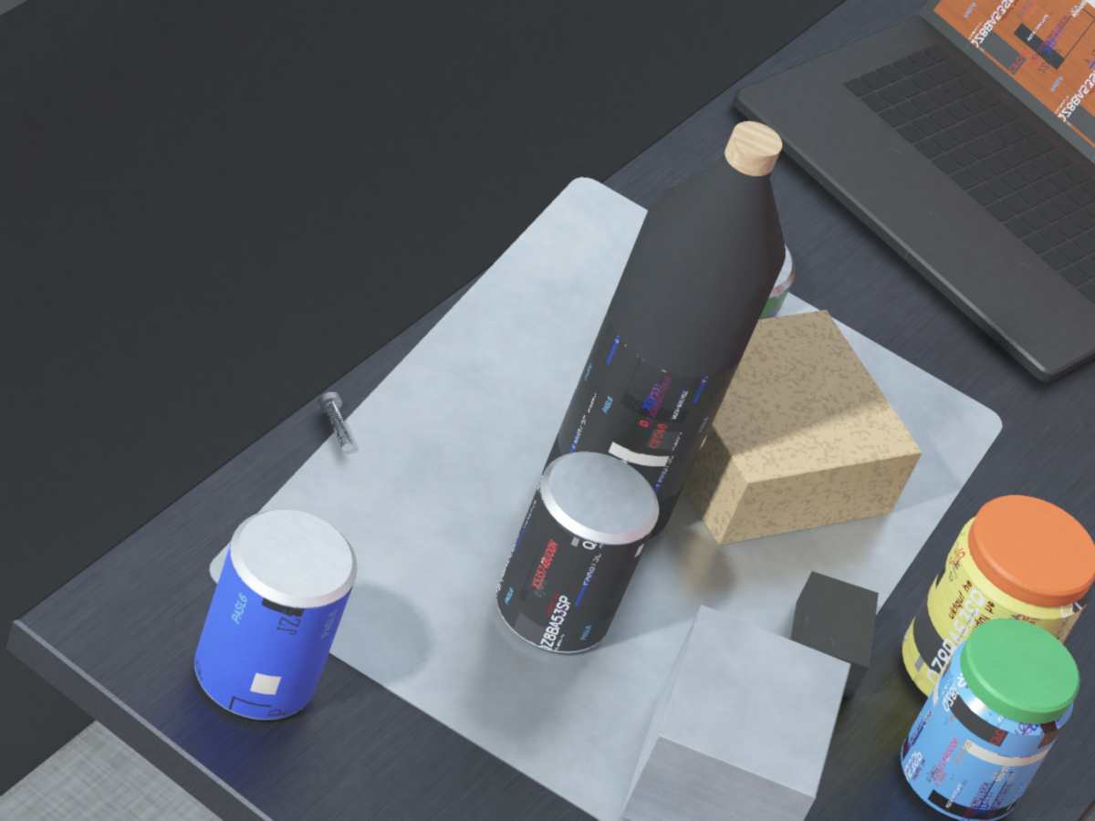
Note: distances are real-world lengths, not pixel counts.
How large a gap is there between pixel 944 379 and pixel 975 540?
30.9cm

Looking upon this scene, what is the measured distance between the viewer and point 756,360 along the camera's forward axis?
217.6 centimetres

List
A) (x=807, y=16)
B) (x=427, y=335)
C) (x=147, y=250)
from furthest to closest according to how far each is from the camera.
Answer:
(x=807, y=16) → (x=147, y=250) → (x=427, y=335)

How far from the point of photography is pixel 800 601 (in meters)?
2.101

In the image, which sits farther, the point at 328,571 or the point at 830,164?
the point at 830,164

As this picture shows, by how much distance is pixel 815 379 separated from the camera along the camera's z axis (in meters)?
2.180

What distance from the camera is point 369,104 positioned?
2.547 meters

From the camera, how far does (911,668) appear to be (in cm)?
209.1

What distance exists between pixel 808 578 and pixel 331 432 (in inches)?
12.52

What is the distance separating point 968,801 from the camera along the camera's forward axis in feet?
6.582

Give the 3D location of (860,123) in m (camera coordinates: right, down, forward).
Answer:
(0.234, -0.215, 2.474)

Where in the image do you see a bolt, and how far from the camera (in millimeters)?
[331,409], 2107 millimeters

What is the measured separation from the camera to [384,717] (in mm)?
1956

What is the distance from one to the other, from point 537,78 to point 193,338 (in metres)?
0.457

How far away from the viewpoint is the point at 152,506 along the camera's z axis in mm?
2683

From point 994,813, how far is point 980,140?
26.10 inches

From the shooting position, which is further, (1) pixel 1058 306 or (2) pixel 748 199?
(1) pixel 1058 306

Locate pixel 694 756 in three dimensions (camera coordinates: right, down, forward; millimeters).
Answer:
(85, 200, 1902)

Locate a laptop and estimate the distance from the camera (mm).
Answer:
(965, 159), 2478 mm
